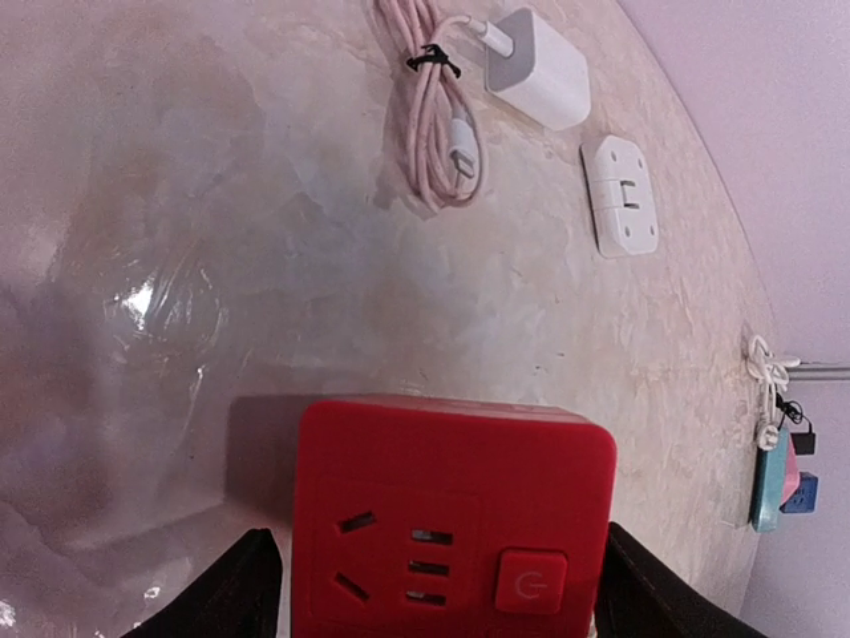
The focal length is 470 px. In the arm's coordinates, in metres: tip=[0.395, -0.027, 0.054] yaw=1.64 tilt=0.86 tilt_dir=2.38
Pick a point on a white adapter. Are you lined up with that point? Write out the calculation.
White adapter: at (615, 162)
Going straight down, the gripper lands at: (432, 552)
Offset right in the picture ≈ 0.152 m
Offset up in the picture ≈ 0.139 m
Picture right, in the arm's axes = (cos(yaw), sin(yaw)) = (cos(1.64), sin(1.64)) = (-0.069, 0.998)
Picture up, in the arm's axes = (-sin(yaw), cos(yaw)) = (-0.998, -0.069)
Move = offset right × picture right + offset up × picture up = 0.152 × (-0.069, 0.998) + 0.139 × (-0.998, -0.069) = (-0.149, 0.142) m
New position = tip + move = (0.395, -0.027) + (-0.149, 0.142) = (0.246, 0.115) m
Length of the move = √((-0.149)² + 0.142²) = 0.206 m
Lined up (within 0.02 m)? 0.206 ≥ 0.02, so no
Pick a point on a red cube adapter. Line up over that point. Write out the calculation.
Red cube adapter: at (453, 517)
Going straight down, the gripper lands at: (432, 552)
Offset right in the picture ≈ -0.010 m (as if seen from straight overhead; perspective puts the point's pixel right of the landing spot)
Offset up in the picture ≈ 0.015 m
Picture right, in the arm's axes = (cos(yaw), sin(yaw)) = (cos(1.64), sin(1.64)) = (-0.069, 0.998)
Picture up, in the arm's axes = (-sin(yaw), cos(yaw)) = (-0.998, -0.069)
Move = offset right × picture right + offset up × picture up = -0.010 × (-0.069, 0.998) + 0.015 × (-0.998, -0.069) = (-0.014, -0.011) m
New position = tip + move = (0.395, -0.027) + (-0.014, -0.011) = (0.381, -0.038) m
Length of the move = √((-0.014)² + (-0.011)²) = 0.018 m
Lined up before moving (within 0.02 m)? 0.018 < 0.02, so yes
